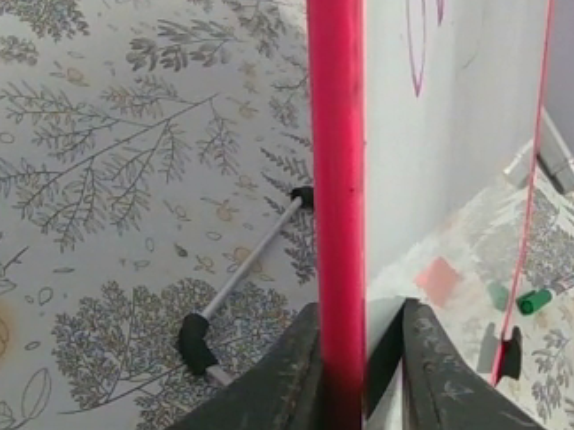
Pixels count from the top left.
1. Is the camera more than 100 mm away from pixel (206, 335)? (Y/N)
Y
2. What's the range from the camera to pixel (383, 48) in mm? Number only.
108
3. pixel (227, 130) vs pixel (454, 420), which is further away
pixel (227, 130)
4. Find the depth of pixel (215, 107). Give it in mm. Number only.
434
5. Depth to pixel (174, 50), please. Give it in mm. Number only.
441
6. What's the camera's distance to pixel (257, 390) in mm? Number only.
98
